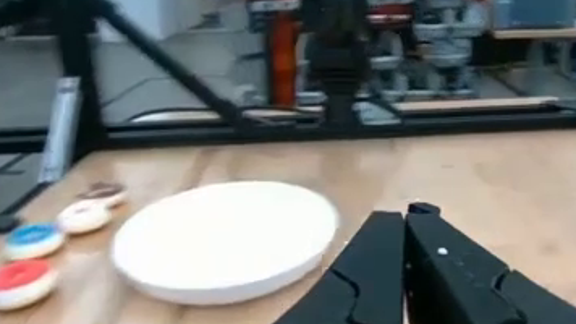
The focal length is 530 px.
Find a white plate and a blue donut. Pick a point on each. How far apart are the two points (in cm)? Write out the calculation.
White plate: at (230, 238), depth ≈ 46.9 cm
Blue donut: at (29, 235), depth ≈ 47.3 cm
Gap in the image plane ≈ 18.5 cm
Depth gap = 47.3 - 46.9 = 0.4 cm
Distance = √(gap in the image plane² + depth gap²) = √(18.5² + 0.4²) = 18.5 cm
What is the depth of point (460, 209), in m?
0.522
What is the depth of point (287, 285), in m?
0.410
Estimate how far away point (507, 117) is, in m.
0.756
